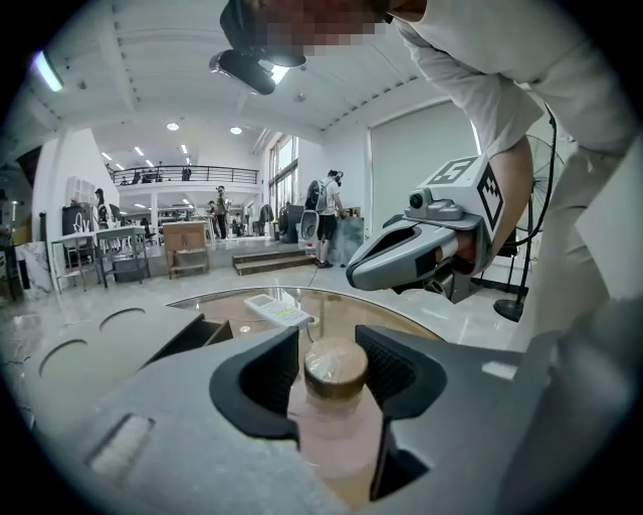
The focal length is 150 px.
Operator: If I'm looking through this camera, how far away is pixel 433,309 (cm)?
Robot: 104.3 cm
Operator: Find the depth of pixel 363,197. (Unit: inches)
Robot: 100.4 in
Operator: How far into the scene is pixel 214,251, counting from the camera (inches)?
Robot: 88.2 in
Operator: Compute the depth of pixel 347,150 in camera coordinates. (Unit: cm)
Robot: 266.3 cm
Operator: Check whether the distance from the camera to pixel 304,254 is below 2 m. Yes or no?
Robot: No
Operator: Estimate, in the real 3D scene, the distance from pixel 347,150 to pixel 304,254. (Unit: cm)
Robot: 224.3 cm
